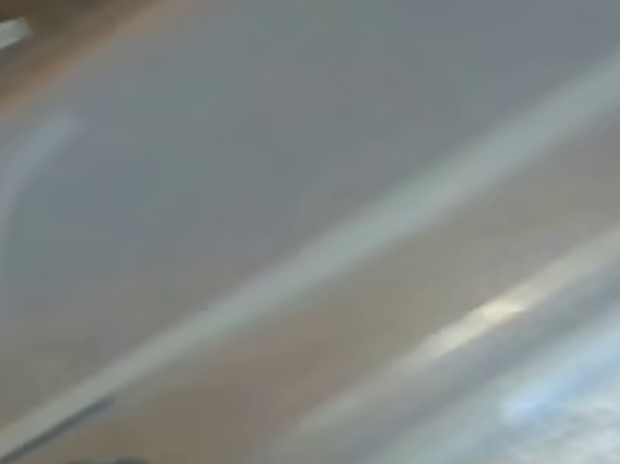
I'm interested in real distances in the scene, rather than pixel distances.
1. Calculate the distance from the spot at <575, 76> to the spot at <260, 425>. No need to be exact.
roughly 0.08 m
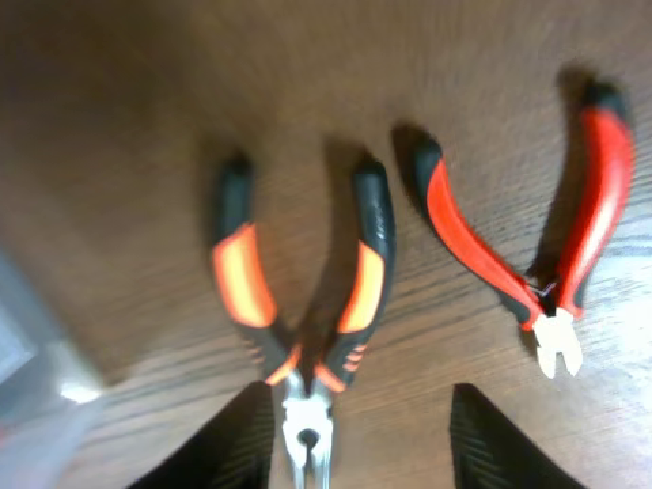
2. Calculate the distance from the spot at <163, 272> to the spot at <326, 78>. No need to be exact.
roughly 0.10 m
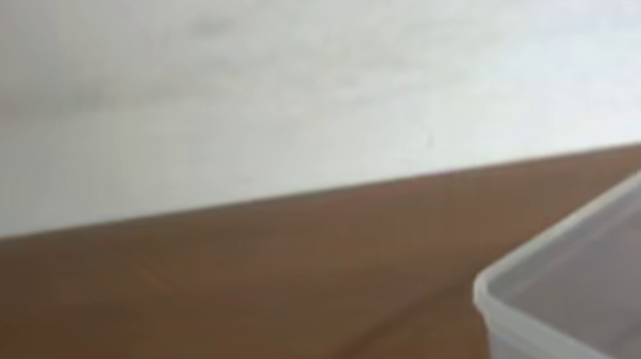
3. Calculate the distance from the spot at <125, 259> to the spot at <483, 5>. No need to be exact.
roughly 0.39 m
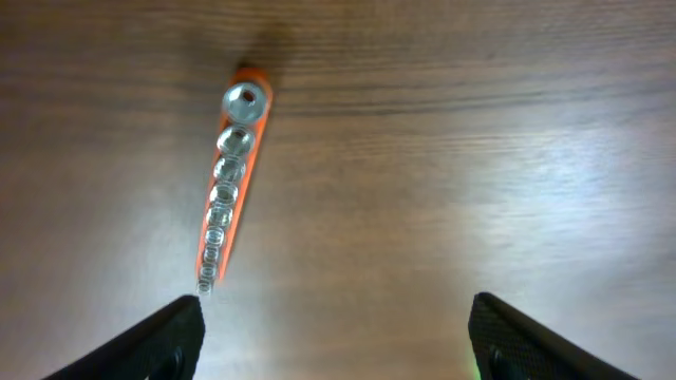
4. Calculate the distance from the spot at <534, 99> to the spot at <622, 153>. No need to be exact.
roughly 0.06 m
